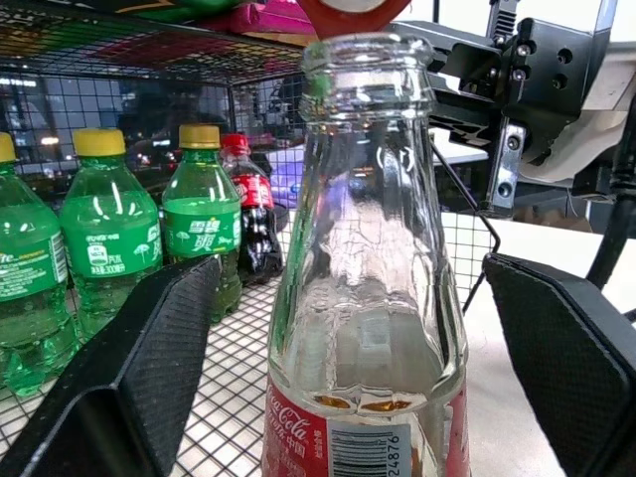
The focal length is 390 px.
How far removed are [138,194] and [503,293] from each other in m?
0.25

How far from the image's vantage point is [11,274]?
0.22 meters

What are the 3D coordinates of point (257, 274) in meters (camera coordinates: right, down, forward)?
(-0.059, 0.035, 0.382)

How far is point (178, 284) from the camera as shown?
0.08m

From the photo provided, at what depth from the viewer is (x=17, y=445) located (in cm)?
5.1

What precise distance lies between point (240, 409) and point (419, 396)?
0.17 meters

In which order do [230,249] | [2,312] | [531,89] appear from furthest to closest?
[230,249] → [2,312] → [531,89]

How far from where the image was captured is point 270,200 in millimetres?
397

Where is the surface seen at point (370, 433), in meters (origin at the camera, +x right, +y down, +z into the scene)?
(0.011, 0.042, 0.083)

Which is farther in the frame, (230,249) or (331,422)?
(230,249)

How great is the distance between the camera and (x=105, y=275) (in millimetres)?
255

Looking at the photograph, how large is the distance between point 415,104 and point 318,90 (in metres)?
0.02

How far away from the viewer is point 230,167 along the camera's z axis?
0.40 metres

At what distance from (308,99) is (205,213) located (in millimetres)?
224

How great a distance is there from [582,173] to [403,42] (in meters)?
0.13

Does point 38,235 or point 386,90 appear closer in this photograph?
point 386,90

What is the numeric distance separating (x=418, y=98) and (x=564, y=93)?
3.63 inches

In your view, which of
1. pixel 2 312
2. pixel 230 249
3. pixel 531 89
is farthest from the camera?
pixel 230 249

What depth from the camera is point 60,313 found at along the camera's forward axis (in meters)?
0.25

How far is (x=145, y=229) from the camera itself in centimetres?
26.6

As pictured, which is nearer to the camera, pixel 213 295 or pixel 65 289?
pixel 213 295

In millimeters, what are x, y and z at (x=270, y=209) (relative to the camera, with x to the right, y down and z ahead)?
(-48, -30, 394)

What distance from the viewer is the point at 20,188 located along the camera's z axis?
0.764ft
